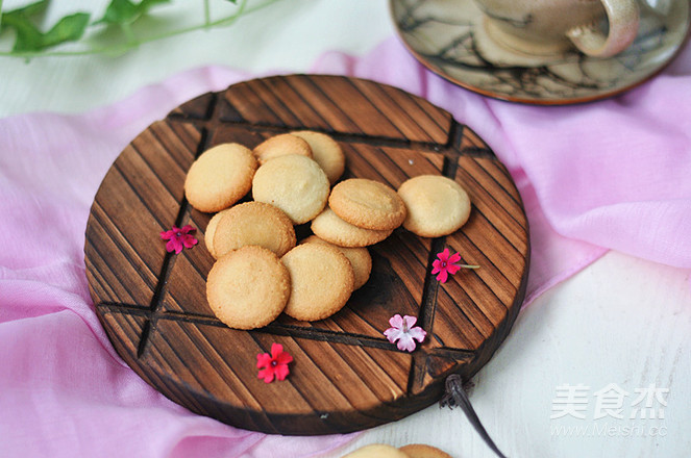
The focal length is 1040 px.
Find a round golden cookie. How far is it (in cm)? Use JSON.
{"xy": [248, 287], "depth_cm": 50.0}
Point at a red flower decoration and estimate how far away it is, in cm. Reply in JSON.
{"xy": [447, 265], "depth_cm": 52.8}
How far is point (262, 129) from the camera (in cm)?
60.1
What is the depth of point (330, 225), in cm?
52.2
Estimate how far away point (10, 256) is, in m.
0.57
